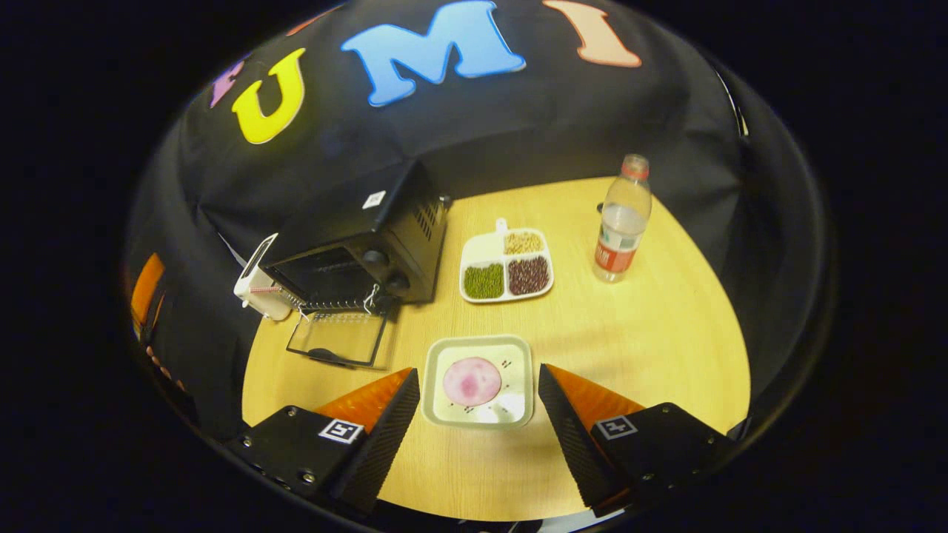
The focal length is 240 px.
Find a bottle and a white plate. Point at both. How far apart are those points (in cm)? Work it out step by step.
Bottle: at (626, 206), depth ≈ 21.7 cm
White plate: at (482, 254), depth ≈ 42.6 cm
Gap in the image plane ≈ 16.4 cm
Depth gap = 42.6 - 21.7 = 20.9 cm
Total distance = √(gap in the image plane² + depth gap²) = √(16.4² + 20.9²) = 26.6 cm
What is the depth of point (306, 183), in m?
0.474
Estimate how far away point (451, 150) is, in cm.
44.2
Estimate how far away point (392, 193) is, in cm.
31.5
